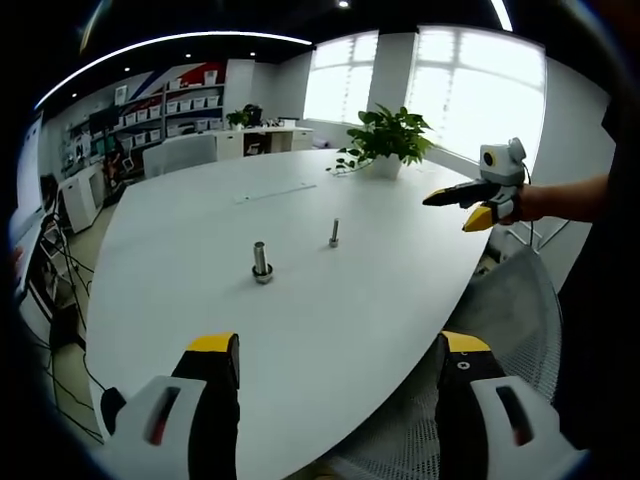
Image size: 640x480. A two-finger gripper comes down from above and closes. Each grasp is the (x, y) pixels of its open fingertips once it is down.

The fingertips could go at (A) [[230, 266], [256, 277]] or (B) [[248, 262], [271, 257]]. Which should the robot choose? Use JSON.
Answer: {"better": "B", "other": "misses"}

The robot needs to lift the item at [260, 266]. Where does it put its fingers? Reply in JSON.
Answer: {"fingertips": [[243, 264], [277, 259]]}

